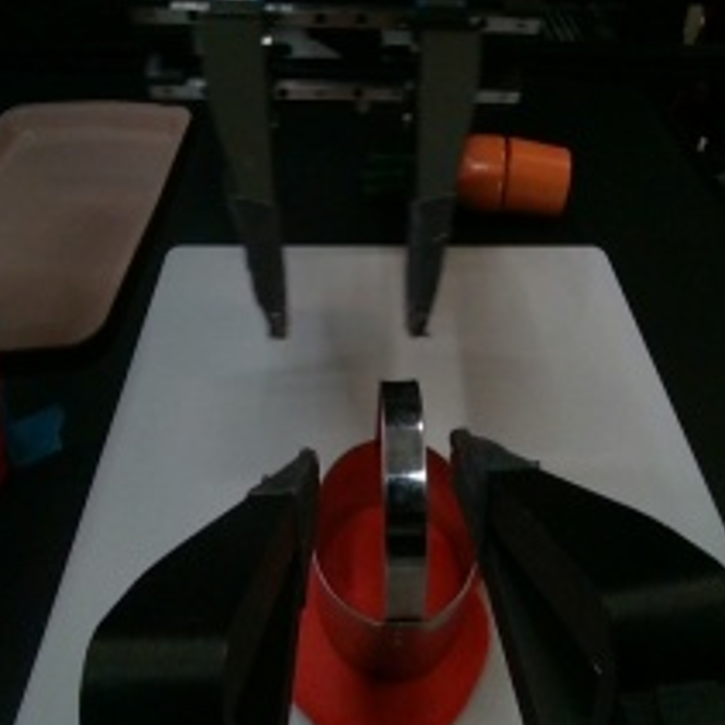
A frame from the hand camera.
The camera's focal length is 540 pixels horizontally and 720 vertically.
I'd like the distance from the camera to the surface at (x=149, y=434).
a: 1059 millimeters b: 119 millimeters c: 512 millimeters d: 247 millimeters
d
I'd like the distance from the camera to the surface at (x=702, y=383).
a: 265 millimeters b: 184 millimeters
a
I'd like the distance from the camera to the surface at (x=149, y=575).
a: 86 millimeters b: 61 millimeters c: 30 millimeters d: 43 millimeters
a
